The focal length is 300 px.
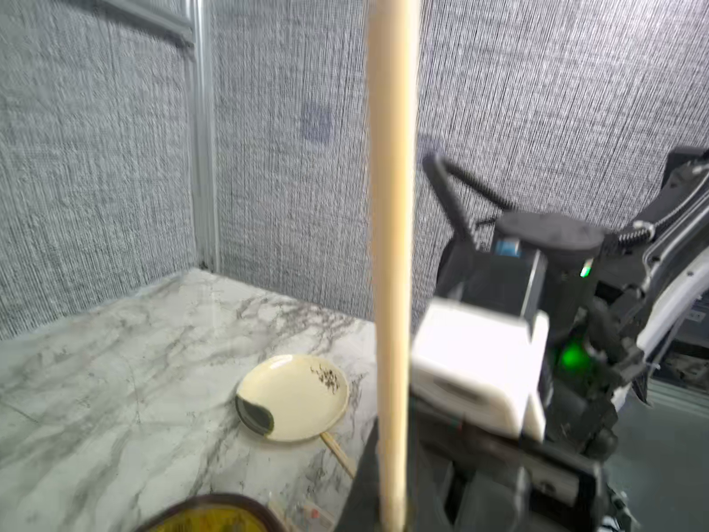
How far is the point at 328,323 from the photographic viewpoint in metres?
0.585

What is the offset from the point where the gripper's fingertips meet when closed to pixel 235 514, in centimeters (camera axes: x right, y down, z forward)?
(-11.7, 16.0, 18.6)

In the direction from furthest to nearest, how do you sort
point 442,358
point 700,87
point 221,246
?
point 221,246 > point 700,87 > point 442,358

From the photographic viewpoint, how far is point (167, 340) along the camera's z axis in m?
0.492

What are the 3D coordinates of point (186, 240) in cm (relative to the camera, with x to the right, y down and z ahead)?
(-38.9, -5.4, 75.1)

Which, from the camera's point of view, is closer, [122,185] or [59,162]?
[59,162]

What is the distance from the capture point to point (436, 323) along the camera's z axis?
7.8cm

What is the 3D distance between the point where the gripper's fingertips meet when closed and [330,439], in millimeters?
308

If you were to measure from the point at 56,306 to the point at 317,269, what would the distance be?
0.434 m

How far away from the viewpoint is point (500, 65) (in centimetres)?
48.5

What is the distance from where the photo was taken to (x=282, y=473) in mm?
326

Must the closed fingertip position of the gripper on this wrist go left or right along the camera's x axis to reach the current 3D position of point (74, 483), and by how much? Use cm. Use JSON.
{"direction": "left", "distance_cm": 26.9}

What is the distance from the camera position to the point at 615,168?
46.8 centimetres

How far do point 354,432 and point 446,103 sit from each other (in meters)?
0.527

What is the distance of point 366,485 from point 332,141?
2.061 ft

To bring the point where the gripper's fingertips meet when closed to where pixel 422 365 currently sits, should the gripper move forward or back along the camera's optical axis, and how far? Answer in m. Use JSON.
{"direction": "back", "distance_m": 0.019}

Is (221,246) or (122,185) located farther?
(221,246)

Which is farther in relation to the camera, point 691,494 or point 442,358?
point 691,494

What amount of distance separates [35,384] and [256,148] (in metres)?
0.500

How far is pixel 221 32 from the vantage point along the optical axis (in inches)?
25.09

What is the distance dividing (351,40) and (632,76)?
47.3 cm

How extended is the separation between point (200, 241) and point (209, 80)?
1.108 ft

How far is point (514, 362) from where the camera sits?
66 mm

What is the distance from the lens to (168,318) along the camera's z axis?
0.542 m

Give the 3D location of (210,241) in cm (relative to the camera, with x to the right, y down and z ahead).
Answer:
(-35.0, -5.5, 78.0)

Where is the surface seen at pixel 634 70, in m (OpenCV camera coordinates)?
(0.440, -0.289, 0.425)

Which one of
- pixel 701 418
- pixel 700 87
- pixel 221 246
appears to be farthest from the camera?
pixel 221 246
